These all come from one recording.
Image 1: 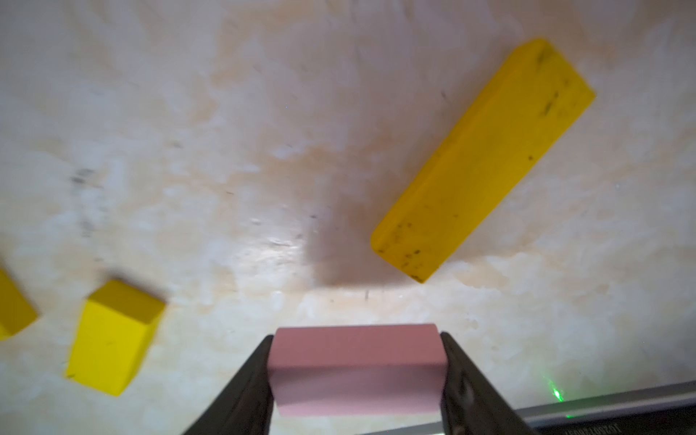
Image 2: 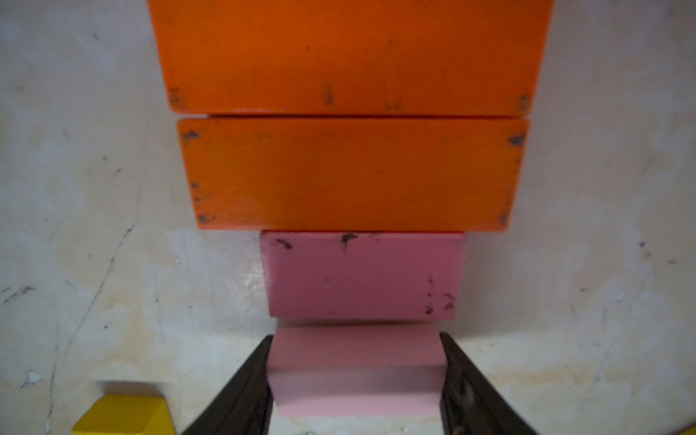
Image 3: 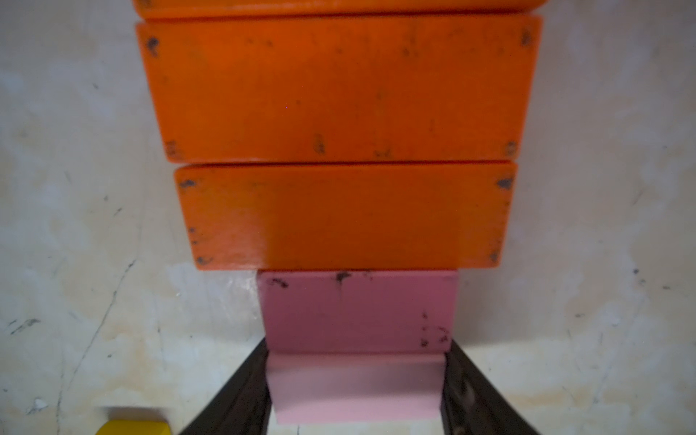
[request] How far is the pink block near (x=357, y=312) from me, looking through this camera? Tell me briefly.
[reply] The depth is 75 mm.
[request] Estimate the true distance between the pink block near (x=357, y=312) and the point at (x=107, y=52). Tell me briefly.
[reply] Approximately 101 mm.
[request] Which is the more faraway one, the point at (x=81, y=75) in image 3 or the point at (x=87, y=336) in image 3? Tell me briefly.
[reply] The point at (x=87, y=336) in image 3, it's more distant.
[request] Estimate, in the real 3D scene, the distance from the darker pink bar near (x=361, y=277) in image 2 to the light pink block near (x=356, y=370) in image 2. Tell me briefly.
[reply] Straight line: 30 mm.
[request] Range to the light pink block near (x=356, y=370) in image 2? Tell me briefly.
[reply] Approximately 81 mm.
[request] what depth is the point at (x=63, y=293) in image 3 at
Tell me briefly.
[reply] Close to 93 mm.
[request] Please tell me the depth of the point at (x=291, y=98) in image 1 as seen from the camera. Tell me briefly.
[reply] The point at (x=291, y=98) in image 1 sits about 99 mm away.
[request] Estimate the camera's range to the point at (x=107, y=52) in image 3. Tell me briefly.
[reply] I'd estimate 69 mm.
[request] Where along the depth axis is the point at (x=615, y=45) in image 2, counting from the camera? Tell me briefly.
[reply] Its depth is about 70 mm.
